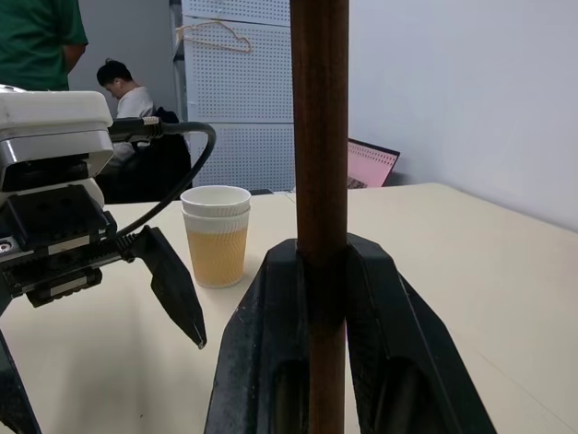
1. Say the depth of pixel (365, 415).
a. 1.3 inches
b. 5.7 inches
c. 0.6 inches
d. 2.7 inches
d
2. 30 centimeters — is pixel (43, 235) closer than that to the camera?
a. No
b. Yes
b
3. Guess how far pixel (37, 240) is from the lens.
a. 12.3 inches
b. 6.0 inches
b
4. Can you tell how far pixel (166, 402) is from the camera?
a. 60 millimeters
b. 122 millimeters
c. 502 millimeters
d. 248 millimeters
d
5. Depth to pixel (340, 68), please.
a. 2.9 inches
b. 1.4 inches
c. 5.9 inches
a
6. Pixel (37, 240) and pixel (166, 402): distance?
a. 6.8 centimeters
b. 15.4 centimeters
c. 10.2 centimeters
b
